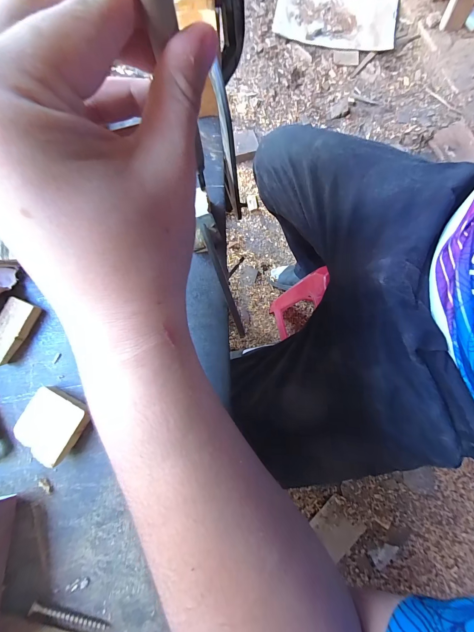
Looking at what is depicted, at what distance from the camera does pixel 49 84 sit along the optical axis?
72 mm

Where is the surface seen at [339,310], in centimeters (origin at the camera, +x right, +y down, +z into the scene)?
(14.9, -0.8, 38.1)

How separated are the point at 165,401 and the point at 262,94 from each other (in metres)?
1.423

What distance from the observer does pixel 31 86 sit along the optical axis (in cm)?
6.9

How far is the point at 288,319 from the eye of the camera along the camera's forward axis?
3.030ft

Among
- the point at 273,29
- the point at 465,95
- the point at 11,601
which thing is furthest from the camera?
the point at 273,29

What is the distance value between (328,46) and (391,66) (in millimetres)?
293

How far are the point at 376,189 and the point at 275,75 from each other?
1120 mm

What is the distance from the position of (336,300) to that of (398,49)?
1.522 metres

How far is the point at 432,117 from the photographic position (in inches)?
41.36

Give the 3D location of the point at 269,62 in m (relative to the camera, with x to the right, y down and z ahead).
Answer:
(0.147, -1.122, 1.144)

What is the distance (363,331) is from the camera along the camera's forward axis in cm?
35.3

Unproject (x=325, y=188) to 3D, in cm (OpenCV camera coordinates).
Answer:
(15.1, -21.7, 44.1)

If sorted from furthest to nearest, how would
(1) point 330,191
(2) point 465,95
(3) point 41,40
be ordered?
(2) point 465,95 → (1) point 330,191 → (3) point 41,40

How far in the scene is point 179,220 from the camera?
0.101m

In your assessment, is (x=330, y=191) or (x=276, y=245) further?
(x=276, y=245)

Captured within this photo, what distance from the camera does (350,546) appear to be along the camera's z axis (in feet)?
2.338

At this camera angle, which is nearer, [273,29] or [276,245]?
[276,245]

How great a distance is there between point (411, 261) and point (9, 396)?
419 mm

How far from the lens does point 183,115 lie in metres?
0.102

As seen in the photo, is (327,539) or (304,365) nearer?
(304,365)

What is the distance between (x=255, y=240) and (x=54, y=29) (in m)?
0.960

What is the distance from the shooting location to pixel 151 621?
16.7 centimetres
